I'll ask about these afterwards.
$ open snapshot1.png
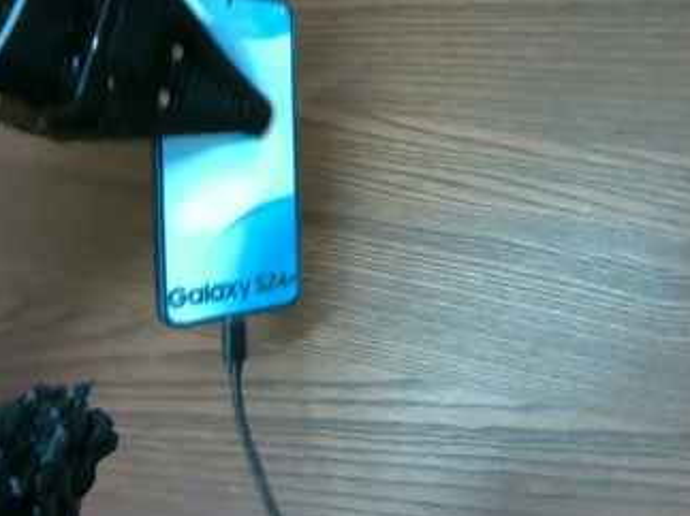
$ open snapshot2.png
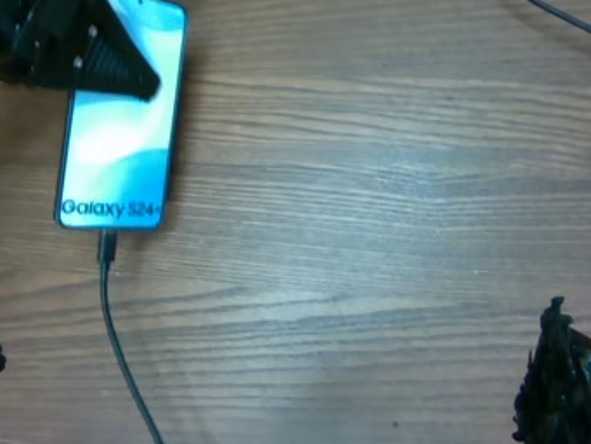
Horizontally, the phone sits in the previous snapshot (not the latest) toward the left.
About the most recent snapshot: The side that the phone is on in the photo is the left.
